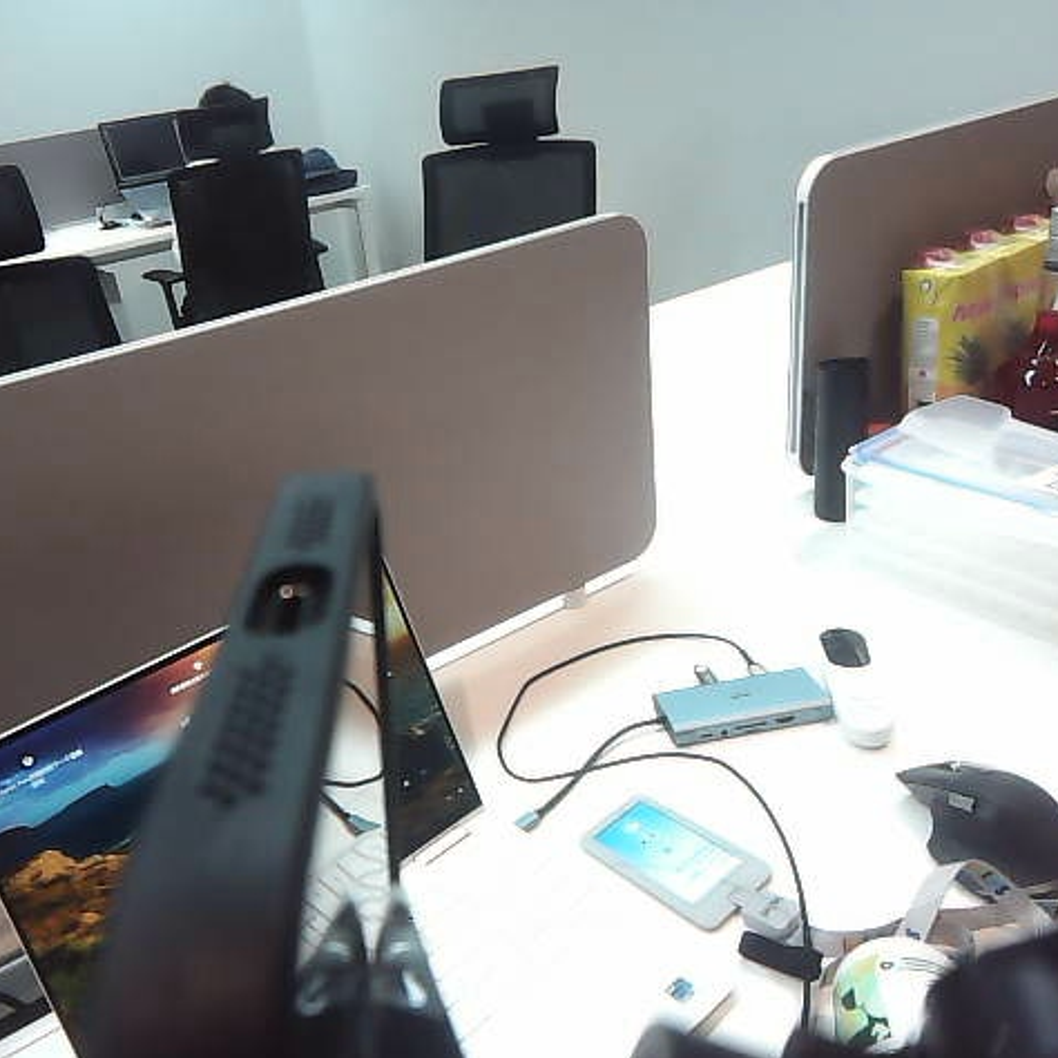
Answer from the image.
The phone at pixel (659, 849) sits 66.3 cm from the camera.
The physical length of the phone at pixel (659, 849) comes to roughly 9.5 cm.
